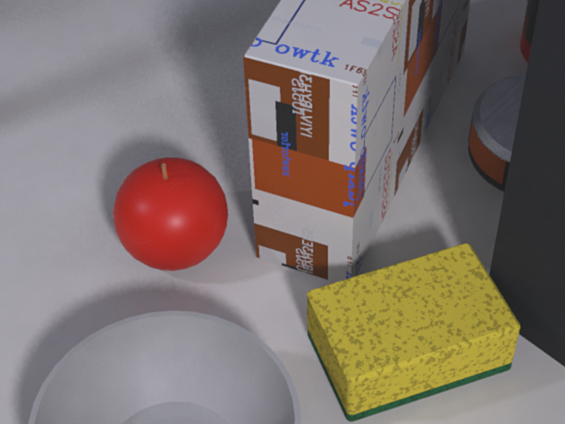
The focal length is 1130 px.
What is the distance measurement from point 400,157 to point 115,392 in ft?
0.719

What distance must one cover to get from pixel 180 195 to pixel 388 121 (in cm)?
12.0

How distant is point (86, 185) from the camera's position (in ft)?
2.307

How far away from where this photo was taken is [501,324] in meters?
0.578

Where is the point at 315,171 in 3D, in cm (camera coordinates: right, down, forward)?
(1.7, -2.1, 58.5)

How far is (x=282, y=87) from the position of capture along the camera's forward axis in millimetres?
550

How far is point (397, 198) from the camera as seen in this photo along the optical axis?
2.263 ft

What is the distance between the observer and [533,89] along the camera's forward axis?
1.656 feet

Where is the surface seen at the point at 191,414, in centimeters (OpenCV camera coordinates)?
(-4.7, 10.6, 58.8)

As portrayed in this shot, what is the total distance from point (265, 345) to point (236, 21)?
313 millimetres

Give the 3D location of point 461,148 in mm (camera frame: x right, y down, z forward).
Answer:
(113, -40, 716)

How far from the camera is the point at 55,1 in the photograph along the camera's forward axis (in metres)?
0.826

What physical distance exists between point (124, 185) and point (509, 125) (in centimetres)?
23.2

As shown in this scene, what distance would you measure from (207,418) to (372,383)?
0.292 feet

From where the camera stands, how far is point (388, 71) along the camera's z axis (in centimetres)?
57.9

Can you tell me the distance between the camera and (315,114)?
1.817 feet

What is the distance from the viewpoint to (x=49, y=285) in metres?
0.651
